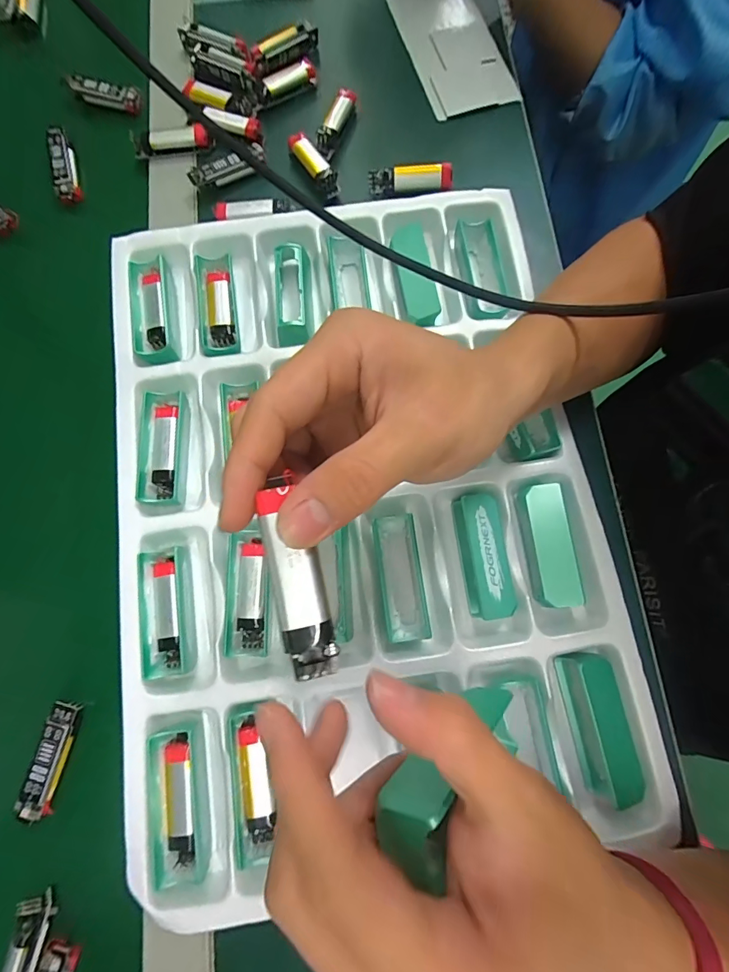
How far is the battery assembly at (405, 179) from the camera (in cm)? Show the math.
Endpoints: (368, 184), (452, 175)
Real size ≈ 7.1 cm
Apparent size = √((452 - 368)² + (184 - 175)²) = 84 px
Focal length ≈ 430 px
Depth = focal length × real size / apparent size = 430 × 7.1 / 84 = 36.3 cm
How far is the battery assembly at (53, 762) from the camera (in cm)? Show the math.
Endpoints: (66, 702), (27, 824)
Real size ≈ 8.1 cm
Apparent size = √((66 - 27)² + (824 - 702)²) = 128 px
Depth = focal length × real size / apparent size = 430 × 8.1 / 128 = 27.2 cm
